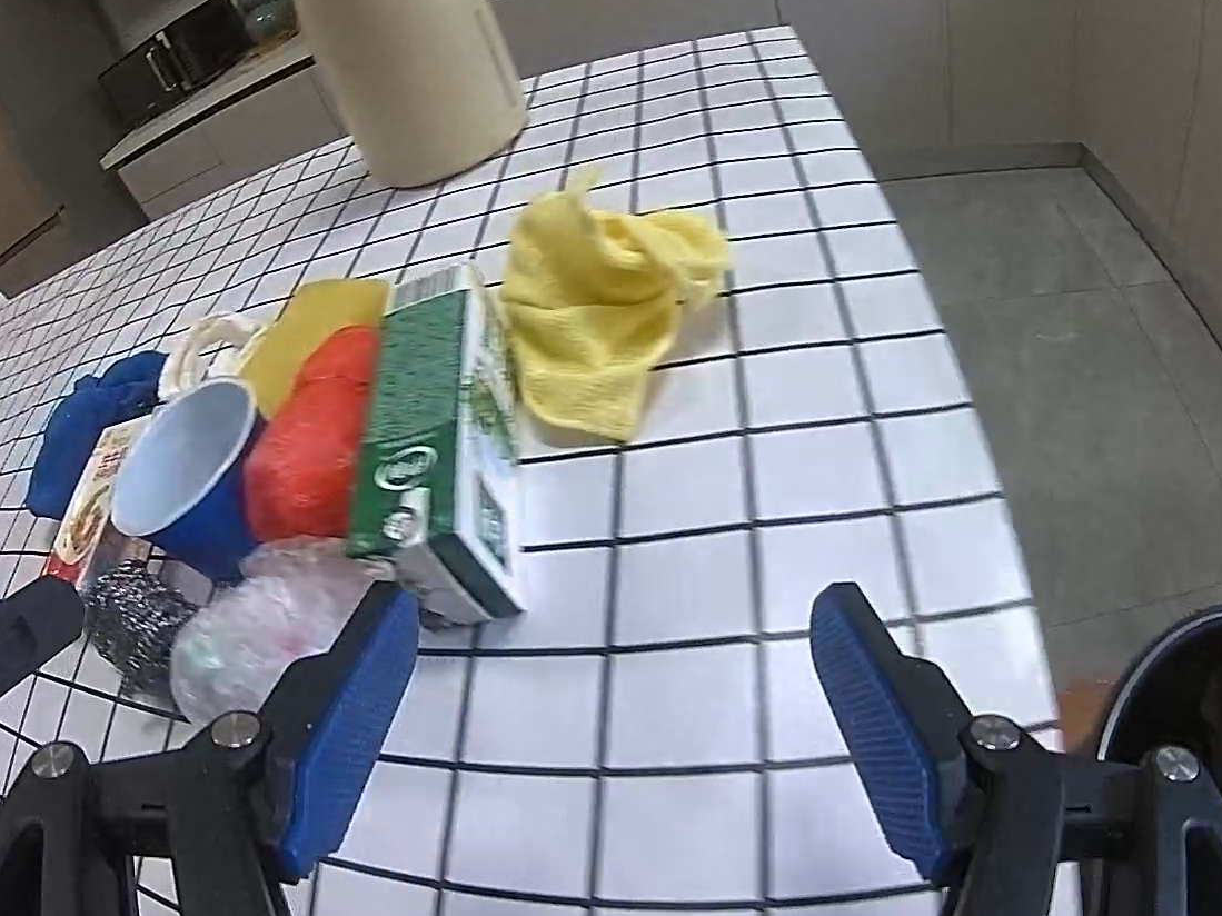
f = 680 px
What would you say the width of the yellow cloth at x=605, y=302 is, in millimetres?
76 millimeters
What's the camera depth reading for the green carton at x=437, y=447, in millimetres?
198 millimeters
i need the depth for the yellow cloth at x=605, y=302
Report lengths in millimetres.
266 millimeters
